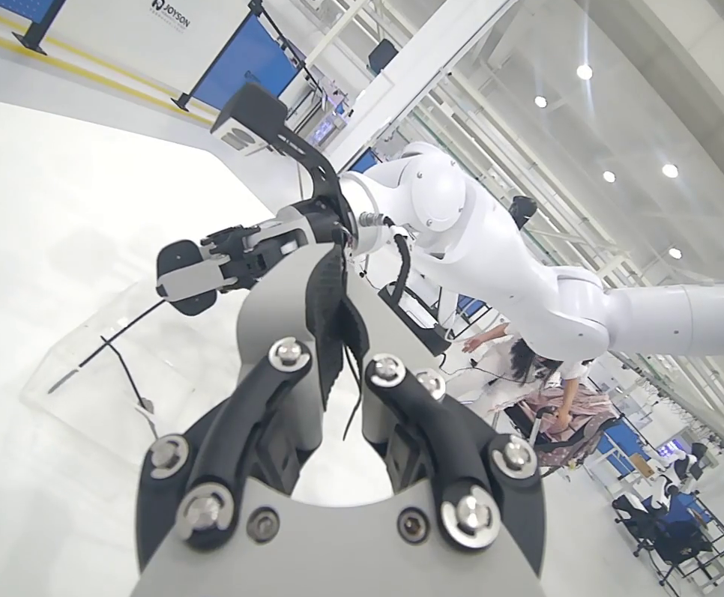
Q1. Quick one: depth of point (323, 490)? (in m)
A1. 0.328 m.

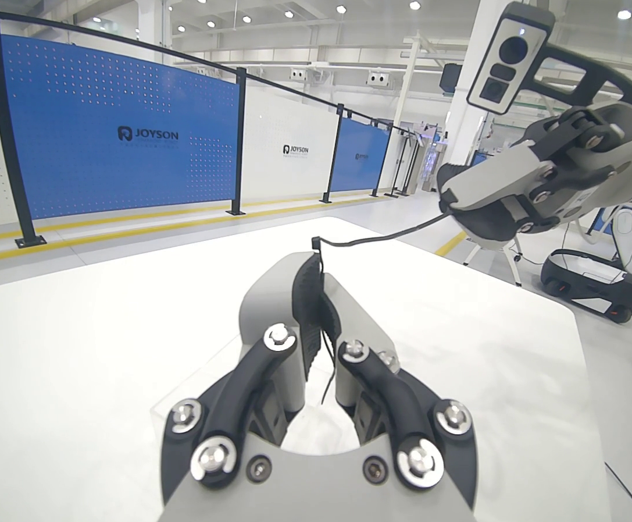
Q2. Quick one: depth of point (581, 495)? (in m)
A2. 0.187 m.

